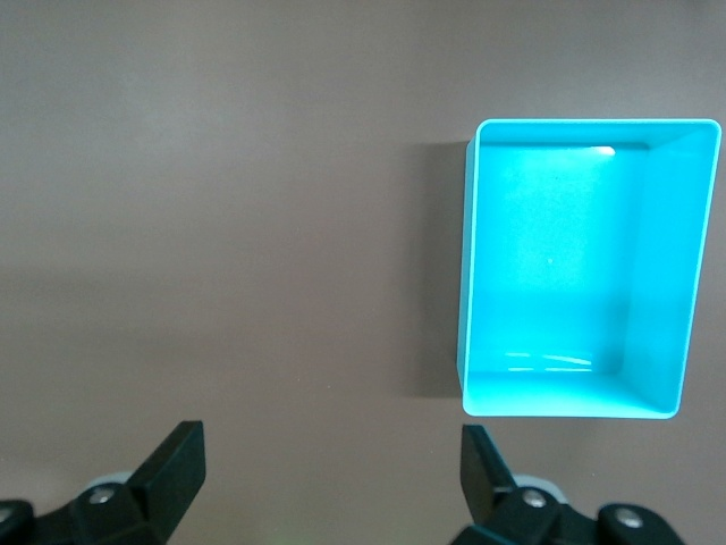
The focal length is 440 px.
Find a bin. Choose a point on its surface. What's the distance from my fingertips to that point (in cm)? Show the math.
Where the fingertips would meet: pixel (336, 434), depth ≈ 16.4 cm
Bin: pixel (467, 285), depth ≈ 48.6 cm
Ahead = object depth − fingertip depth = 48.6 − 16.4 = 32.2 cm
Right of the fingertips ≈ 12.4 cm
Down from the fingertips ≈ -4.7 cm
Straight-line distance = √(ahead² + right² + down²) = √(32.2² + 12.4² + (-4.7)²) = 34.8 cm
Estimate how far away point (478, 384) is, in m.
0.562
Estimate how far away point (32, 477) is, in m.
0.644
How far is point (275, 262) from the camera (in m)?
0.572
